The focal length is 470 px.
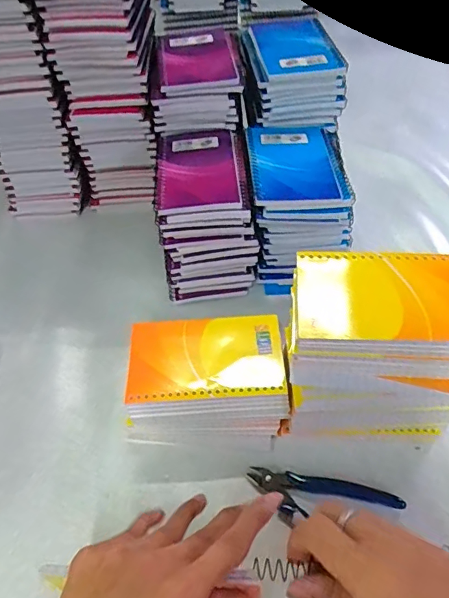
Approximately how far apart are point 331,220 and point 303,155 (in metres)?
0.080

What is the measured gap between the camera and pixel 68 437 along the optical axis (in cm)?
42.4

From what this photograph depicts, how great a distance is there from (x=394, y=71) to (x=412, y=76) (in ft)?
0.105

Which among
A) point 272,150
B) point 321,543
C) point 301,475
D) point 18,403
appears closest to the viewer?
point 321,543

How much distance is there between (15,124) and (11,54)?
0.078 metres

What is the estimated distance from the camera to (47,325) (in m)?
0.518

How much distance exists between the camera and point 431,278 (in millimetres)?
332

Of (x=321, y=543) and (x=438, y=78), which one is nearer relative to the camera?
(x=321, y=543)

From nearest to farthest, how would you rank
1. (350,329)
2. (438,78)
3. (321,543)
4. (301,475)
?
1. (321,543)
2. (350,329)
3. (301,475)
4. (438,78)

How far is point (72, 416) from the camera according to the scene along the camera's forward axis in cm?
43.7

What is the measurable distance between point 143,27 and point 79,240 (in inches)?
9.98

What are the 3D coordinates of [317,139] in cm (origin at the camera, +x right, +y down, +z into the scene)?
(10.1, -17.4, 51.5)

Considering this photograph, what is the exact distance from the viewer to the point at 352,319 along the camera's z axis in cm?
31.6

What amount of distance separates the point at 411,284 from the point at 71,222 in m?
0.449

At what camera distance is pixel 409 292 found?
324 mm

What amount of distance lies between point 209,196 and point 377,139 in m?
0.356

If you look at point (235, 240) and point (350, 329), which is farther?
point (235, 240)

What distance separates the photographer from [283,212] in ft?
1.508

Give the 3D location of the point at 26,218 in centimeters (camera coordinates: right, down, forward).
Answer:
(-26.1, -10.6, 62.8)

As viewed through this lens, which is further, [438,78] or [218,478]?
[438,78]

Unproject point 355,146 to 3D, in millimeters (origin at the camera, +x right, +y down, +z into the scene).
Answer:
(184, -213, 665)

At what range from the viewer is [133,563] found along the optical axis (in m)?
0.250

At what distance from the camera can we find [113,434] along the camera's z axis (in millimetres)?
424
